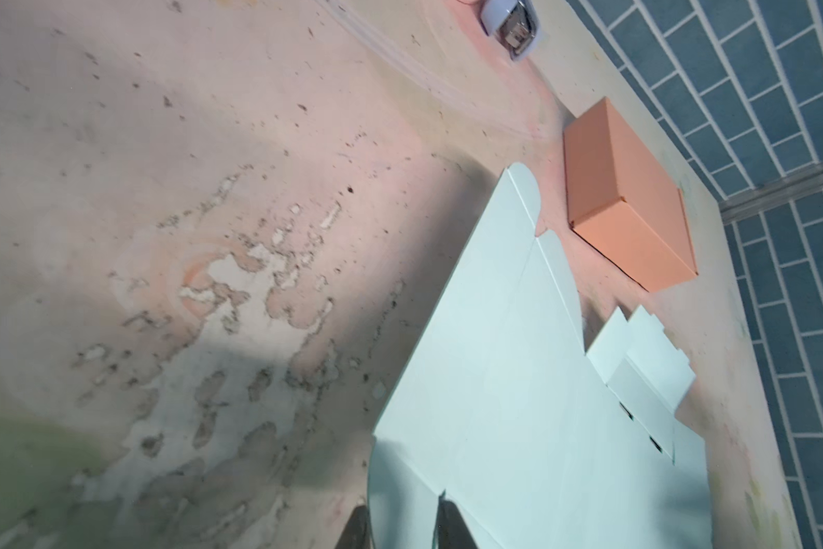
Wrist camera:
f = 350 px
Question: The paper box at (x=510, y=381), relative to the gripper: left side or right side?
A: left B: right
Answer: B

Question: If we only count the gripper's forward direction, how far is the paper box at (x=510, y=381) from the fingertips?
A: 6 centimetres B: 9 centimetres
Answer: B

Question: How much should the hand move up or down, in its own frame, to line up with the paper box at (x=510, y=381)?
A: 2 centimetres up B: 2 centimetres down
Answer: B

